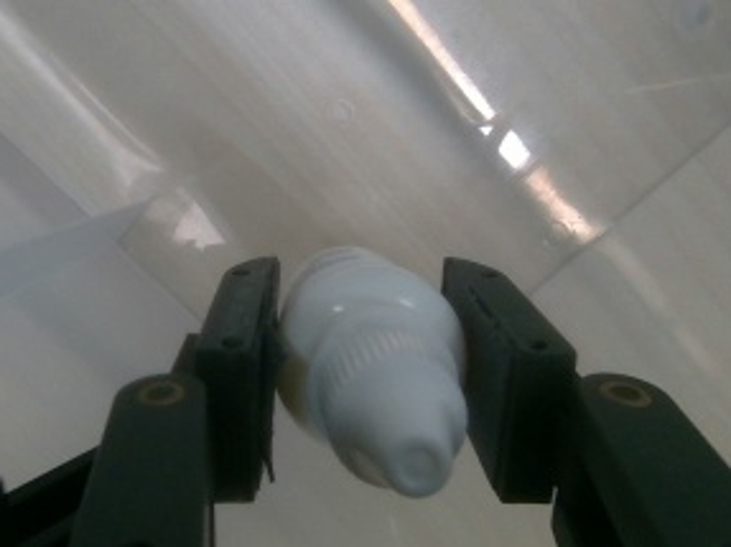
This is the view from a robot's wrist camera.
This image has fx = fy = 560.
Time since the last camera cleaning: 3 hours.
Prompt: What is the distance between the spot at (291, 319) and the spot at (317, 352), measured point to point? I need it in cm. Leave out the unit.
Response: 0.9

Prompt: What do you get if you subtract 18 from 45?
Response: 27.

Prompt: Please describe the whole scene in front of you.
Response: My two dark gripper jaws are holding a small white bottle with a ribbed cap, its tip pointing toward the camera. Behind it is a pale, glossy surface that looks like clear plastic, with straight edges and bright reflections.

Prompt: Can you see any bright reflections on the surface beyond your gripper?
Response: Yes, several shiny highlights.

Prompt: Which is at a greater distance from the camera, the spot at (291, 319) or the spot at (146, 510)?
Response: spot at (291, 319)

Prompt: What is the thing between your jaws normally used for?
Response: Holding and dispensing liquid.

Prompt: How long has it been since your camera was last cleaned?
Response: 3 hours.

